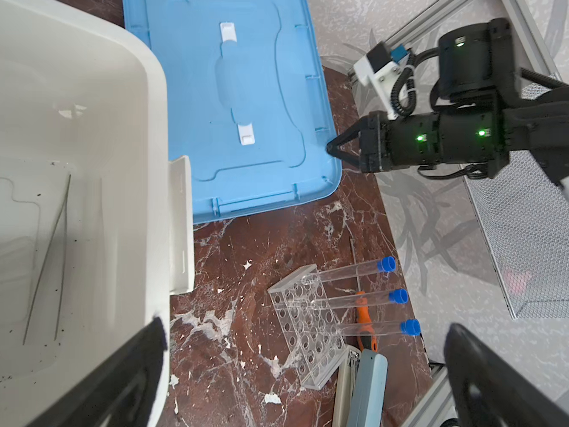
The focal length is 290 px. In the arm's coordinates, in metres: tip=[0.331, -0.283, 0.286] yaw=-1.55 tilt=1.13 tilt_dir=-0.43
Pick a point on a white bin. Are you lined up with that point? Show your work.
White bin: at (30, 89)
Going straight down, the gripper lands at: (104, 342)
Offset right in the image ≈ -0.109 m
Offset up in the image ≈ 0.151 m
Image right, in the arm's axes = (cos(yaw), sin(yaw)) = (cos(-1.55), sin(-1.55)) = (0.021, -1.000)
Image up, in the arm's axes = (-sin(yaw), cos(yaw)) = (1.000, 0.021)
Move = offset right · image right + offset up · image up = -0.109 · (0.021, -1.000) + 0.151 · (1.000, 0.021) = (0.149, 0.112) m
New position = tip + move = (0.331, -0.283) + (0.149, 0.112) = (0.480, -0.171) m
Length of the move = √(0.149² + 0.112²) = 0.186 m
Lined up (within 0.02 m)? 0.186 ≥ 0.02, so no
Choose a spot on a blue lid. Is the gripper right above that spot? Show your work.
Blue lid: at (246, 84)
Going straight down, the gripper lands at: (104, 342)
Offset right in the image ≈ 0.073 m
Offset up in the image ≈ 0.291 m
Image right, in the arm's axes = (cos(yaw), sin(yaw)) = (cos(-1.55), sin(-1.55)) = (0.021, -1.000)
Image up, in the arm's axes = (-sin(yaw), cos(yaw)) = (1.000, 0.021)
Move = offset right · image right + offset up · image up = 0.073 · (0.021, -1.000) + 0.291 · (1.000, 0.021) = (0.293, -0.067) m
New position = tip + move = (0.331, -0.283) + (0.293, -0.067) = (0.624, -0.350) m
Length of the move = √(0.293² + (-0.067)²) = 0.301 m
Lined up (within 0.02 m)? 0.301 ≥ 0.02, so no
